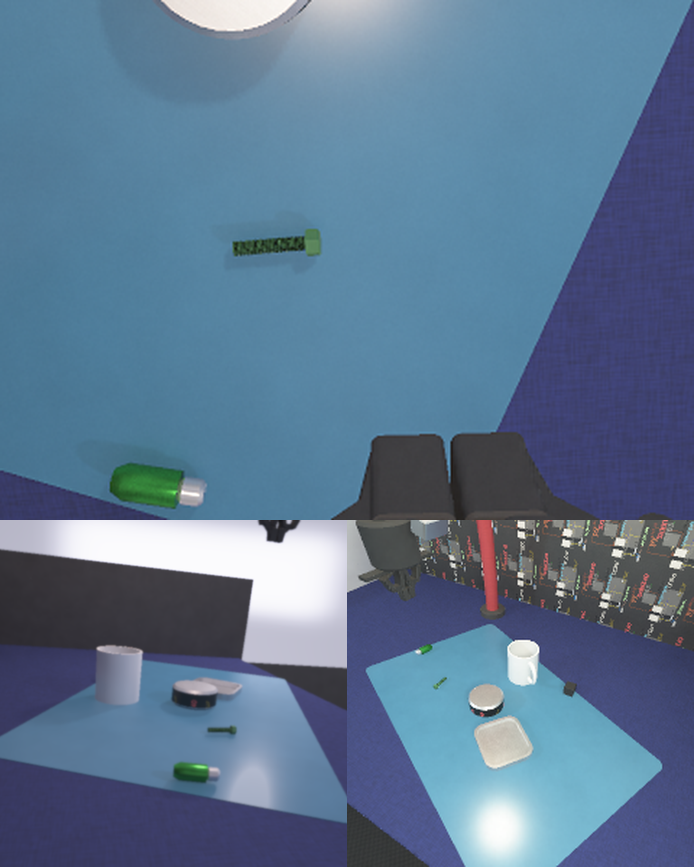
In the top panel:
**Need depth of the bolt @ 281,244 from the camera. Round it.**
Roughly 41 centimeters.

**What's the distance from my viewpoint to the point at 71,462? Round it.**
Its depth is about 47 centimeters.

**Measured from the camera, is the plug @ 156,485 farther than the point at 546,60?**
Yep.

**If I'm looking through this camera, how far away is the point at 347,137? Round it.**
39 centimeters from the camera.

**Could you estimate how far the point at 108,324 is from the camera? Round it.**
44 centimeters.

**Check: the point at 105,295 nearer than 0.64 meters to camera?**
Yep.

